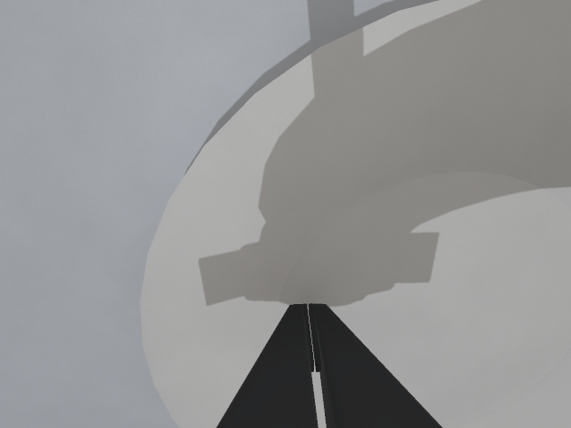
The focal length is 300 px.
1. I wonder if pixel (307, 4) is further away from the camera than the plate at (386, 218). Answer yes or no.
No
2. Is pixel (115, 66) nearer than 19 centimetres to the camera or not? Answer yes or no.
Yes
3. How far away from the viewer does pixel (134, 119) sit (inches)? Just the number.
4.4
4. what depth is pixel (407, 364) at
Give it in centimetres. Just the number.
15.3
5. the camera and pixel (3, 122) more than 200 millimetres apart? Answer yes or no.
No
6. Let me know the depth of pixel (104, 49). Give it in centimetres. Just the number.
10.2
